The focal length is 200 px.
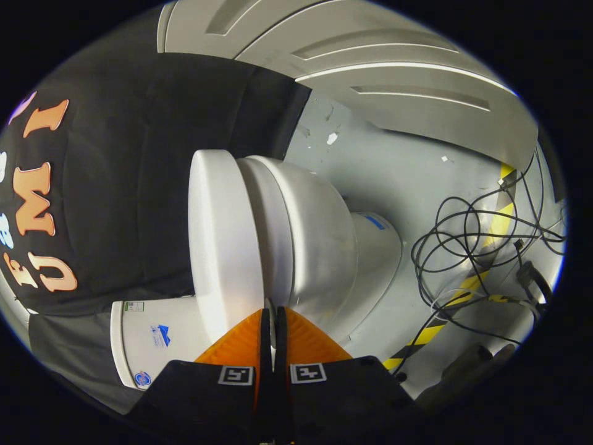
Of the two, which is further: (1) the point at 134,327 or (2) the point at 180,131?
(2) the point at 180,131

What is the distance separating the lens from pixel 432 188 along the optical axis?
40.8 cm

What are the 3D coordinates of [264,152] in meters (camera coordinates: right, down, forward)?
(-0.188, -0.502, 1.159)

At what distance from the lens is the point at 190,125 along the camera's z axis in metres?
0.783

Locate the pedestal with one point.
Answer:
(377,246)

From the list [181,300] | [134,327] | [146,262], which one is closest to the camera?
[134,327]

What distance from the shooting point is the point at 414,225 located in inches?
17.72

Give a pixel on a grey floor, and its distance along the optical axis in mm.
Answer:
(403, 173), 487 mm

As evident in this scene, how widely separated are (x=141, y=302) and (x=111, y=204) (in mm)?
640

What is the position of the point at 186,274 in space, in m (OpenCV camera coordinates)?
(-0.775, 0.432, 1.223)

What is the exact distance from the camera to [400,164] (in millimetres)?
494

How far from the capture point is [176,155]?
82.0cm

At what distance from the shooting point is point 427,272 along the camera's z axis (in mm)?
400

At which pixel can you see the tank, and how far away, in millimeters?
[149,337], 341 millimeters

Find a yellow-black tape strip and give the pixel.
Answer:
(431, 334)

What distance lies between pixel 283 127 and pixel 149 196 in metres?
0.920

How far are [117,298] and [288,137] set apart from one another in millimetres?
1752

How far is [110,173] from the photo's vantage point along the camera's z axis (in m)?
0.603

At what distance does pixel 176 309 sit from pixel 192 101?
3.471 feet

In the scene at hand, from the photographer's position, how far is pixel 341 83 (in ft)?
0.780
